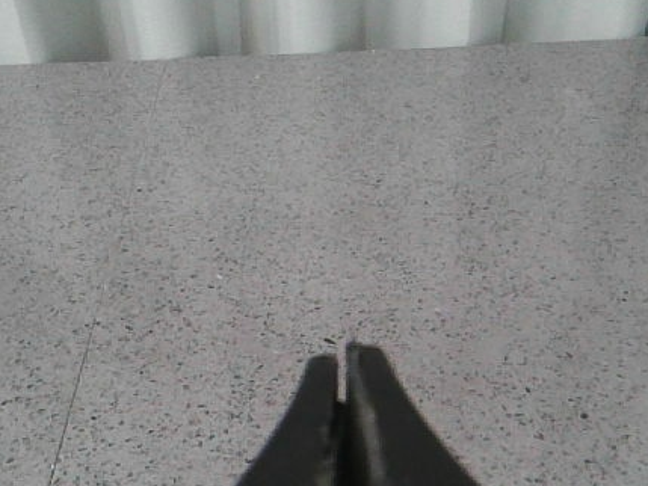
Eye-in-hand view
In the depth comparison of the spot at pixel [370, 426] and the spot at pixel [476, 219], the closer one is the spot at pixel [370, 426].
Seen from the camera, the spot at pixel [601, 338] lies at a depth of 38.7 cm.
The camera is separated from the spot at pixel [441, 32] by 67.3 cm.
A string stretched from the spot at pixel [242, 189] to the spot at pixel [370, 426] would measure 41.6 cm.
